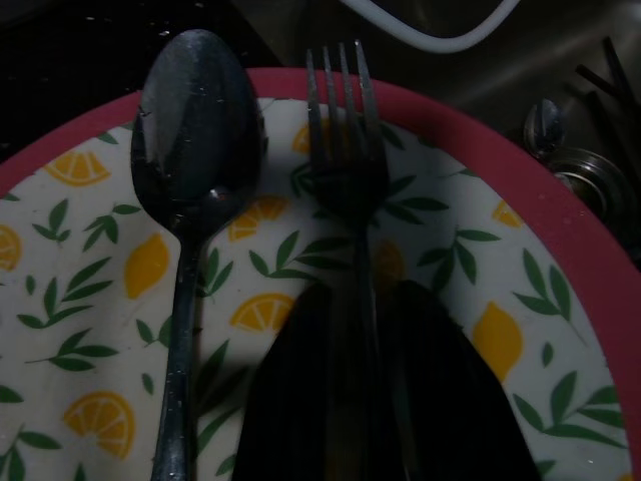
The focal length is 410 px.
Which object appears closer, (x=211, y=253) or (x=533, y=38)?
(x=211, y=253)

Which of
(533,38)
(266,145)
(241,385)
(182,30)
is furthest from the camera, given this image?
(533,38)

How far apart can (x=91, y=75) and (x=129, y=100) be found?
5.4 cm

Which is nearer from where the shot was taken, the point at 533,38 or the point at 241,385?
the point at 241,385

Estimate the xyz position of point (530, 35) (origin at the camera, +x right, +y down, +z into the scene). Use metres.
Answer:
(0.207, -0.207, 0.421)

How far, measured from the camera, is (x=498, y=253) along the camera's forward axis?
0.12 metres

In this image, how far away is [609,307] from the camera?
0.11 m

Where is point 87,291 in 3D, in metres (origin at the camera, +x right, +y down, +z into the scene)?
(-0.073, 0.016, 0.123)

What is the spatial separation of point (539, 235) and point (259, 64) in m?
0.14

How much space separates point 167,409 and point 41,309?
0.170 ft

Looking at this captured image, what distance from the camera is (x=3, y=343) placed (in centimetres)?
11.6

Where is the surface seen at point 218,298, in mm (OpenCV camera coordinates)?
(-32, 18, 122)

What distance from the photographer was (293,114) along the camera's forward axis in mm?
139

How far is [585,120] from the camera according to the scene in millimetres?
441

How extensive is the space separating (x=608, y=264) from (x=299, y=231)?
0.291ft

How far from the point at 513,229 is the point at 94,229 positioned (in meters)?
0.13

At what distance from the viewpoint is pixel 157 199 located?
0.13m

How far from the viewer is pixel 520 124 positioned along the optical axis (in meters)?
0.44

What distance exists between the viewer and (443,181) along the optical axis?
13.0 centimetres

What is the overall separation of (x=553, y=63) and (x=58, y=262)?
50.1cm

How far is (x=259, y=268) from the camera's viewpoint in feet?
0.41

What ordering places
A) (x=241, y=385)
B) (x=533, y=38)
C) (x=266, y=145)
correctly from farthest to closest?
(x=533, y=38) → (x=266, y=145) → (x=241, y=385)

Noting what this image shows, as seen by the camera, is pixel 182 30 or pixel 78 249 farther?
pixel 182 30
